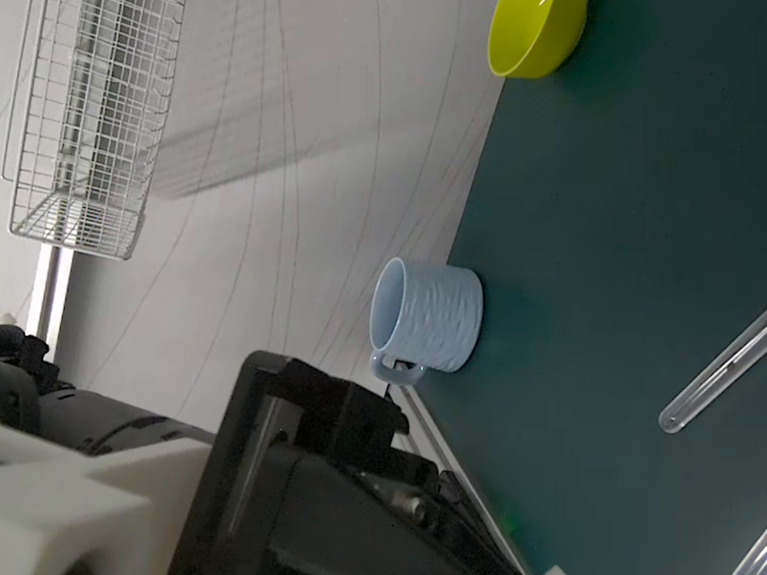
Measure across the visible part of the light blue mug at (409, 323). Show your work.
Physical size ≈ 11.2 cm
Opposite edges: (369, 318), (479, 334)
Size in pixels = √((479 - 369)² + (334 - 318)²) = 111 px
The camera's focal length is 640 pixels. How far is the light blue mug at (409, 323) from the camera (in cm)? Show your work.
Distance from the camera = focal length · physical size / size in pixels = 640 · 11.2 / 111 = 64.6 cm
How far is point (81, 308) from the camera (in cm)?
65.7
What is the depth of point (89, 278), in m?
0.651
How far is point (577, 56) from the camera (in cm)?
56.4
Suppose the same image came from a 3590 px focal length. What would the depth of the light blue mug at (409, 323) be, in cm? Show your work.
Distance from the camera = focal length · physical size / size in pixels = 3590 · 11.2 / 111 = 362.2 cm
